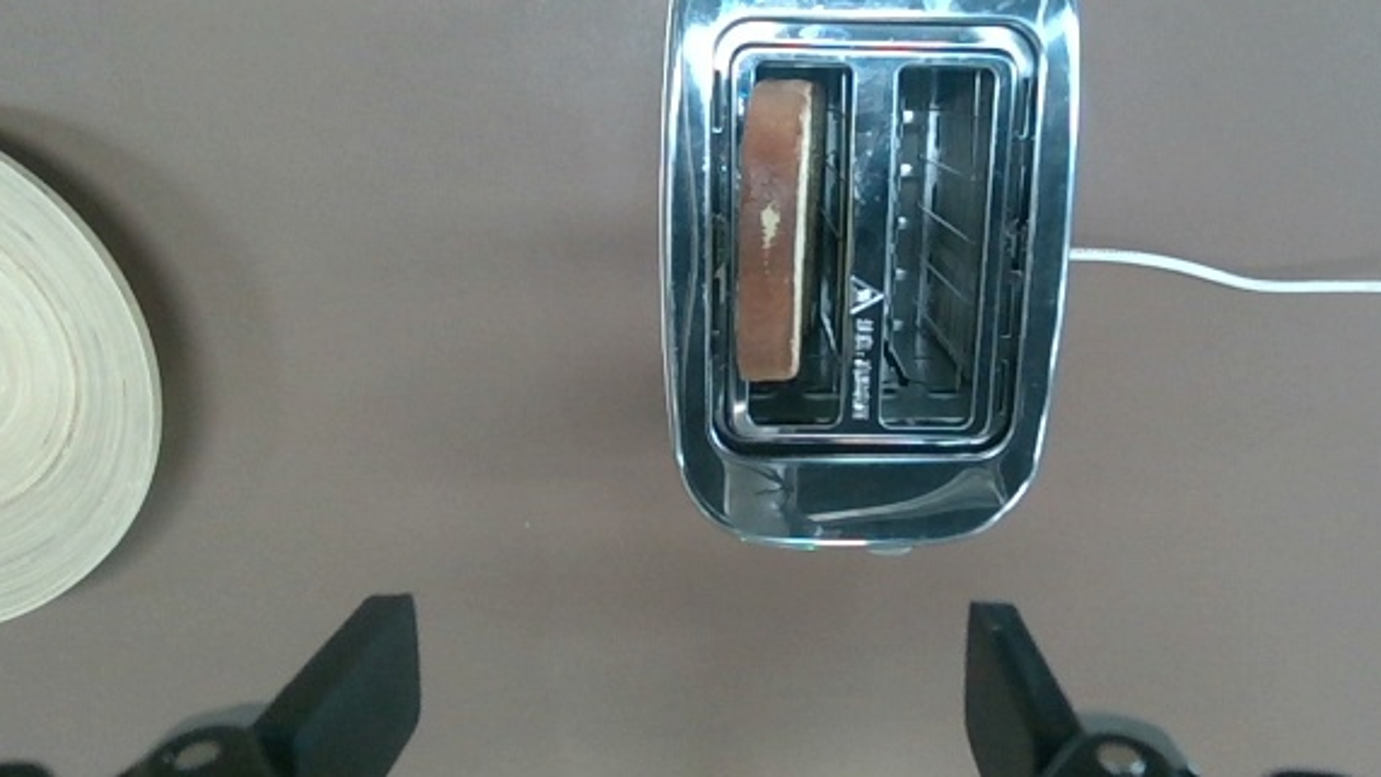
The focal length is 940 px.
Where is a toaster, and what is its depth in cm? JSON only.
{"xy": [865, 61], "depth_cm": 33.8}
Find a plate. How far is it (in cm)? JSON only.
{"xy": [54, 389], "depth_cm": 53.2}
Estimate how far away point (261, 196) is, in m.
0.524
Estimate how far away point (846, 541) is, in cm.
37.9
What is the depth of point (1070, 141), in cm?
34.8
